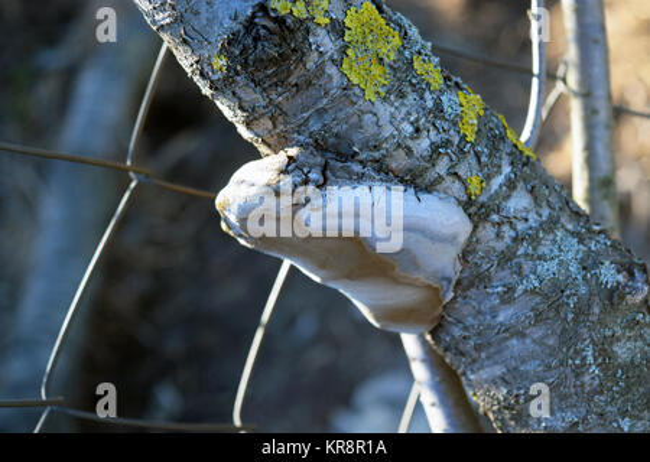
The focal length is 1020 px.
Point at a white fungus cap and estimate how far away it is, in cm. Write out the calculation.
Pixel: (354, 254)
Opposite edges: (221, 191), (455, 277)
Size in pixels = sqrt((455 - 221)^2 + (277 - 191)^2) = 249 px
Real size: about 10.4 cm
Depth = focal length * real size / size in pixels = 1020 * 10.4 / 249 = 42.6 cm
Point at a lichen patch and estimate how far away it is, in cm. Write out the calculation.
Pixel: (470, 113)
Opposite edges: (470, 88), (470, 142)
Size in pixels = 142 - 88 = 54 px
Real size: about 2.3 cm
Depth = focal length * real size / size in pixels = 1020 * 2.3 / 54 = 43.4 cm
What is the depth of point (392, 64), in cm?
41.9
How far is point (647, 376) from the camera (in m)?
0.475
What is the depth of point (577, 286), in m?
0.458
